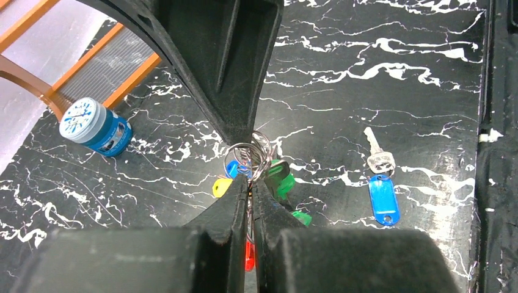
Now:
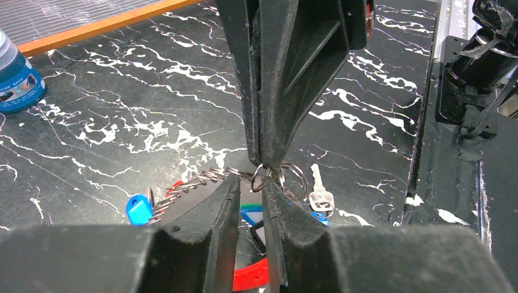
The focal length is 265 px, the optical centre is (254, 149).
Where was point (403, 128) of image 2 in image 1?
[464, 58]
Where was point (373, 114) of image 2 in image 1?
[424, 54]
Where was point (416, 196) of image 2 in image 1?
[492, 130]
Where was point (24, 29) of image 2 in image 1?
[104, 86]
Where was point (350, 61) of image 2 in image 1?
[386, 1]
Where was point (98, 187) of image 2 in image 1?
[190, 196]
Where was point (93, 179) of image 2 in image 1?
[185, 190]
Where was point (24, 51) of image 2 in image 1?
[109, 105]
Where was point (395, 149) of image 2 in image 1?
[457, 86]
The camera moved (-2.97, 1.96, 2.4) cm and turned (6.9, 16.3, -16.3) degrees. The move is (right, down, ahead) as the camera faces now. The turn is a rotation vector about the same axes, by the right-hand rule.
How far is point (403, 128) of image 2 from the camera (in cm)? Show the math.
Same point in image 1: (464, 58)
Lens distortion: small
Without the rotation = (464, 58) rotated by (-6.9, -16.3, 16.3) degrees = (369, 145)
Shift in x = 369 - 403 = -34 px
Pixels from centre = 369 - 254 = 115 px
Depth = (focal length × move right - pixels from centre × move ahead) / shift = (265 × (-2.97) - 115 × 2.4) / (-34) = (-787.05 - 276) / (-34) = -1063.05 / (-34) = 31.3 cm
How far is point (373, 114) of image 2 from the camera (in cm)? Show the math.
Same point in image 1: (424, 54)
Lens distortion: small
Without the rotation = (424, 54) rotated by (-6.9, -16.3, 16.3) degrees = (342, 132)
Shift in x = 342 - 373 = -31 px
Pixels from centre = 342 - 254 = 88 px
Depth = (focal length × move right - pixels from centre × move ahead) / shift = (265 × (-2.97) - 88 × 2.4) / (-31) = (-787.05 - 211.2) / (-31) = -998.25 / (-31) = 32.2 cm
